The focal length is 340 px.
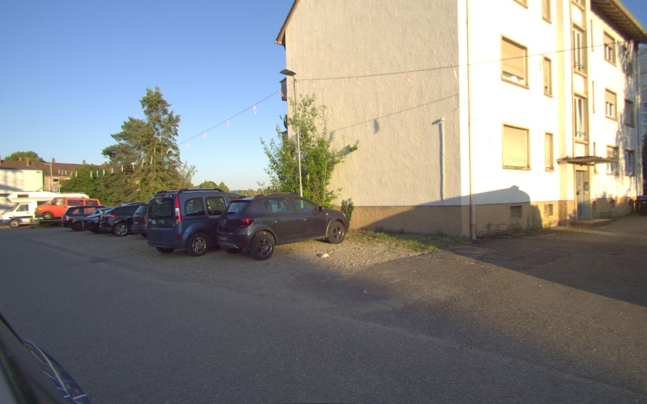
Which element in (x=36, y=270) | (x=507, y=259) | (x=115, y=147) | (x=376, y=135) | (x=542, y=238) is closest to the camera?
(x=507, y=259)

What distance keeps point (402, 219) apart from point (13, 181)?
4291 centimetres

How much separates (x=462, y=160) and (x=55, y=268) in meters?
11.1

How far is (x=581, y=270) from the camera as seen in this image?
18.7 ft

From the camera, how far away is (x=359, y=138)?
1286 cm

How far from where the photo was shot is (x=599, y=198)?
15.6m

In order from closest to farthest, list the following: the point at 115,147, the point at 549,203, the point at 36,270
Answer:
1. the point at 36,270
2. the point at 549,203
3. the point at 115,147

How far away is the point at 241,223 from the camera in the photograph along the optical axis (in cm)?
825

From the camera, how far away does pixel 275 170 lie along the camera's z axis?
12.7 meters

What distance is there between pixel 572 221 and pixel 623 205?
796cm

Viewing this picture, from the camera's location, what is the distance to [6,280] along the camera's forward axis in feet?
23.3

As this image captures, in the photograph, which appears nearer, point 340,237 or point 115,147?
point 340,237

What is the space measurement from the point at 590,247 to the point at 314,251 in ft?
21.2

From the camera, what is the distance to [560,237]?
31.2 ft

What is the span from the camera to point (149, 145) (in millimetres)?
58210

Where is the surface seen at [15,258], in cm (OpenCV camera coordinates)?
(-935, 173, 1037)

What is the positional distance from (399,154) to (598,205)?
11.3 metres

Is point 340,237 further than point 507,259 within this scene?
Yes

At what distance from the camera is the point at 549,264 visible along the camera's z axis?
629 centimetres

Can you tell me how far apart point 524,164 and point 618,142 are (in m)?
9.98

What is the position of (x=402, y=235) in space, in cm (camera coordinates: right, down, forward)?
(263, 106, 1057)

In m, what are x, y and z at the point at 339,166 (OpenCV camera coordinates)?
(0.86, -1.39, 14.00)

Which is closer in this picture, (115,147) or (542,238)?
(542,238)
